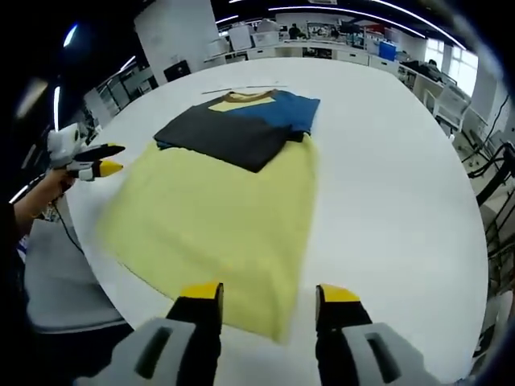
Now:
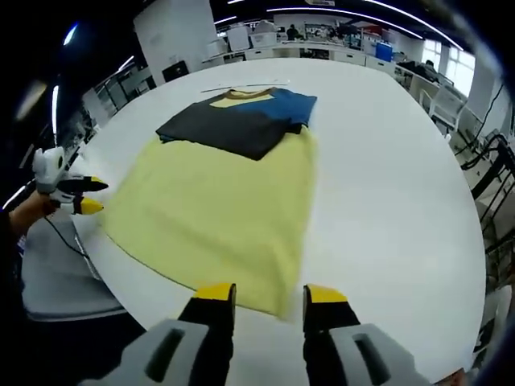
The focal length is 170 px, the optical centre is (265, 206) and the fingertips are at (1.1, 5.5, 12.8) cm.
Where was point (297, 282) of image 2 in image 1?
[294, 305]
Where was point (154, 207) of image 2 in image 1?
[151, 220]
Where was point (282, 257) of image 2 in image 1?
[279, 279]
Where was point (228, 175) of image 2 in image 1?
[225, 189]
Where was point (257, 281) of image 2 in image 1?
[252, 303]
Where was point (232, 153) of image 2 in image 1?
[230, 164]
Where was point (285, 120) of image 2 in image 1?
[286, 127]
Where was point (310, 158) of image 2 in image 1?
[312, 168]
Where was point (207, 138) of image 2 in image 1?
[204, 146]
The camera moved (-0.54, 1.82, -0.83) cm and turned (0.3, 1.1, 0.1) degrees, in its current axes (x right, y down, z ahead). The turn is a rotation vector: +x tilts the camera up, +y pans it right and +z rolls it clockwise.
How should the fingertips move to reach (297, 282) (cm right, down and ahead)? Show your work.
In image 1: (294, 305)
Lens distortion: too large to triangulate
Depth by eye ≈ 13.0 cm
Right of the camera ≈ 2.7 cm
Down from the camera ≈ 6.4 cm
Offset = (right, down, depth) - fingertips = (2.7, 6.4, 13.0) - (1.1, 5.5, 12.8) = (1.6, 0.9, 0.2) cm
Between the fingers? yes
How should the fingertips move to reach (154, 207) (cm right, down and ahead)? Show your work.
In image 1: (151, 220)
Lens distortion: too large to triangulate
Depth by eye ≈ 19.8 cm
Right of the camera ≈ -15.3 cm
Down from the camera ≈ 0.1 cm
Offset = (right, down, depth) - fingertips = (-15.3, 0.1, 19.8) - (1.1, 5.5, 12.8) = (-16.4, -5.4, 7.0) cm
Between the fingers? no
